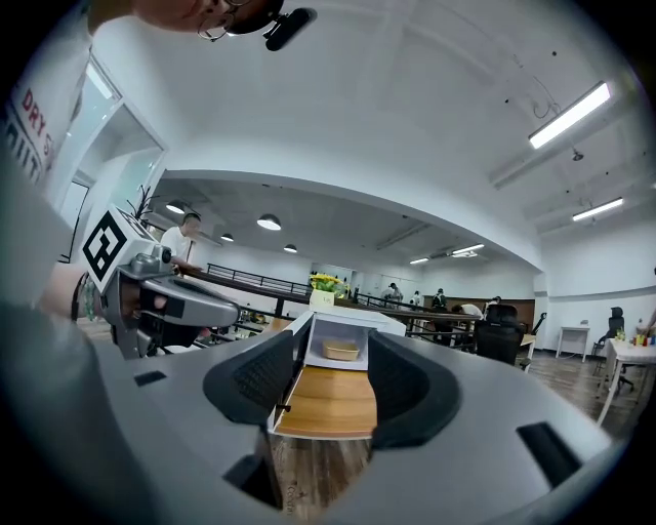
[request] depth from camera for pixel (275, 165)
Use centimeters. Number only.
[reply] 150.5
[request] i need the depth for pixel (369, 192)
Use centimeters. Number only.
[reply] 154.6
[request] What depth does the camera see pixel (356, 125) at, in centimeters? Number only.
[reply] 163.1
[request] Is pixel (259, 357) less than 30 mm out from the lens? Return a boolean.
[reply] False
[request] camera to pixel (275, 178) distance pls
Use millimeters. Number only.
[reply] 1538
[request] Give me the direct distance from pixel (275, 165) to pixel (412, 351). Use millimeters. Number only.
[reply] 1897
